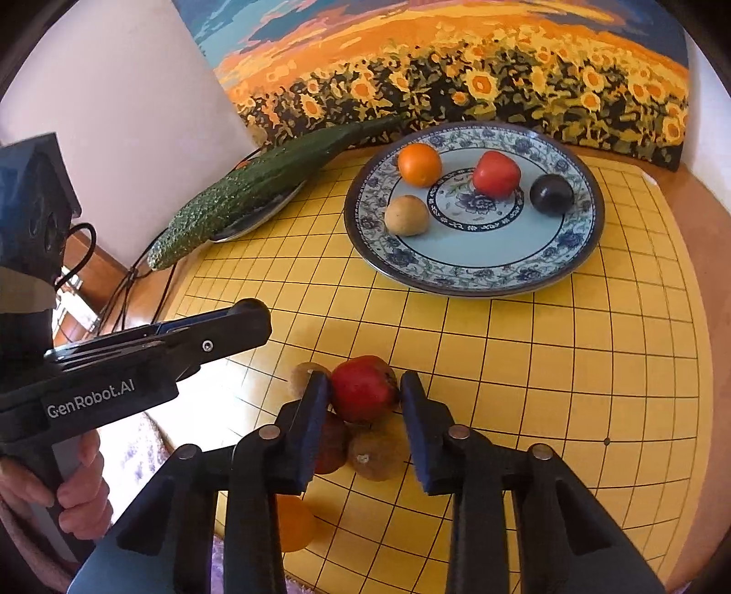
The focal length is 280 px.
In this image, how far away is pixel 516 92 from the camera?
0.525 feet

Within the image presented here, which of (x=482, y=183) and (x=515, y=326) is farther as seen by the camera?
(x=482, y=183)

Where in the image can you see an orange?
[295, 526]

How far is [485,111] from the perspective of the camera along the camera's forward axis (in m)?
0.189

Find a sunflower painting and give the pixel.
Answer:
(457, 69)

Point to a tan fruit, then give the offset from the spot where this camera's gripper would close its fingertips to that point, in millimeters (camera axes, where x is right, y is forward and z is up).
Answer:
(406, 215), offset (22, 26, 89)

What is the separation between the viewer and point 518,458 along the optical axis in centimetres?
6.6

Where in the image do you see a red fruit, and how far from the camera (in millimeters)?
[363, 389], 110 millimeters

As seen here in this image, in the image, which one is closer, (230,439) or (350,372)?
(350,372)

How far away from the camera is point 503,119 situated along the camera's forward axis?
18.9 cm

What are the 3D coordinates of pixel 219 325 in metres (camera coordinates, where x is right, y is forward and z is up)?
(-0.065, 0.111, -0.008)

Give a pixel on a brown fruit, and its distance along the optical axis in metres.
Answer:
(377,457), 0.102 metres

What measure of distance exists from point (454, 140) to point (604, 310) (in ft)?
0.581

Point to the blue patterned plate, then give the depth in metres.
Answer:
(457, 285), 0.136 metres

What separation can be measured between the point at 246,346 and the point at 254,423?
0.063 metres

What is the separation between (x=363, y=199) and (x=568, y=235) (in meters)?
0.140

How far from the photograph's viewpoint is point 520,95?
161 mm

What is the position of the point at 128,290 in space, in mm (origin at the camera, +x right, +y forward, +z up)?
(-419, 360, 27)

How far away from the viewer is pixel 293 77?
0.210 meters

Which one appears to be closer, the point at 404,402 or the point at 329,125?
the point at 404,402

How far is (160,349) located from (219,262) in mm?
212

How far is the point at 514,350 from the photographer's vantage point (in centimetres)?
12.2

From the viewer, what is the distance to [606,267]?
4.65 inches
